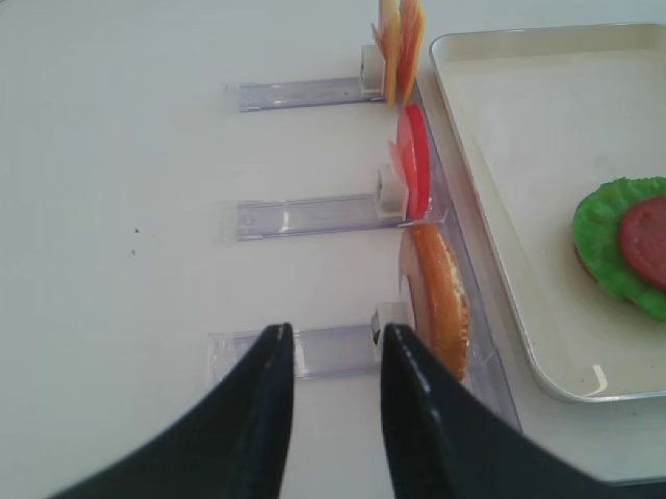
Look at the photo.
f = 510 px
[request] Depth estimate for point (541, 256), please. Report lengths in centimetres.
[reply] Roughly 37.3 centimetres from the viewpoint.
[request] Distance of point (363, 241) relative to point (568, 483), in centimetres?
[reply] Straight line: 32.5 centimetres.
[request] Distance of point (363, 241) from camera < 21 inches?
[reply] yes
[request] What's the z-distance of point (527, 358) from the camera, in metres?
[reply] Point (527, 358) sits about 0.324 metres away.
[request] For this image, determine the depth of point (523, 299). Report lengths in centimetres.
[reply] 35.2 centimetres from the camera.
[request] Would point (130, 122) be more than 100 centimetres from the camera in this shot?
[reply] no
